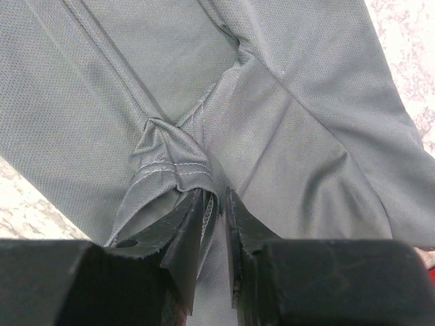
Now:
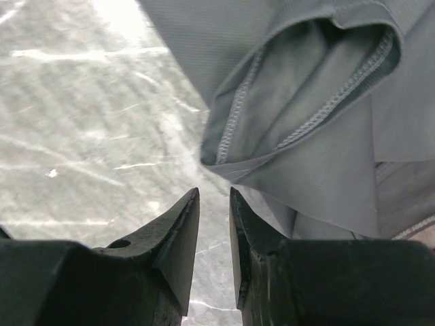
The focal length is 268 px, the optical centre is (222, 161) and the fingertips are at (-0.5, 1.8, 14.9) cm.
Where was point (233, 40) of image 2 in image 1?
[109, 185]
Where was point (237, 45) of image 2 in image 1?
[113, 189]
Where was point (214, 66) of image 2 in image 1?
[94, 208]
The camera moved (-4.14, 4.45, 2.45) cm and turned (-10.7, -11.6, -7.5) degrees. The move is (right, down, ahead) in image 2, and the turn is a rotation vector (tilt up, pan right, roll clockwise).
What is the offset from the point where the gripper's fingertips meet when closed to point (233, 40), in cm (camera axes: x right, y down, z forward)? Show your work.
In image 1: (109, 185)
Lens distortion: small
Without the rotation = (109, 185) rotated by (10.7, 11.6, 7.5) degrees = (169, 124)
Shift in y = 124 - 40 = 84 px
Pixels from centre = 124 - 161 = -37 px
Depth = (focal length × move down - pixels from centre × move ahead) / shift = (268 × 4.45 - (-37) × 2.45) / 84 = (1192.6 - (-90.65)) / 84 = 1283.25 / 84 = 15.3 cm
Right of the camera = (x - centre x) × depth / focal length = (233 - 222) × 15.3 / 268 = 0.6 cm
Down from the camera = (y - centre y) × depth / focal length = (40 - 161) × 15.3 / 268 = -6.9 cm
Offset = (right, down, depth) - fingertips = (0.6, -6.9, 15.3) - (-0.5, 1.8, 14.9) = (1.1, -8.7, 0.4) cm
Is that point where the fingertips would close? no
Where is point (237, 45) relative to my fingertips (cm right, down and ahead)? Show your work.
In image 1: (113, 189)
Lens distortion: small
Without the rotation = (113, 189) rotated by (10.7, 11.6, 7.5) degrees = (173, 128)
Shift in y = 128 - 45 = 83 px
Pixels from centre = 128 - 161 = -33 px
Depth = (focal length × move down - pixels from centre × move ahead) / shift = (268 × 4.45 - (-33) × 2.45) / 83 = (1192.6 - (-80.85)) / 83 = 1273.45 / 83 = 15.3 cm
Right of the camera = (x - centre x) × depth / focal length = (237 - 222) × 15.3 / 268 = 0.9 cm
Down from the camera = (y - centre y) × depth / focal length = (45 - 161) × 15.3 / 268 = -6.6 cm
Offset = (right, down, depth) - fingertips = (0.9, -6.6, 15.3) - (-0.5, 1.8, 14.9) = (1.4, -8.4, 0.4) cm
Is that point where the fingertips would close? no
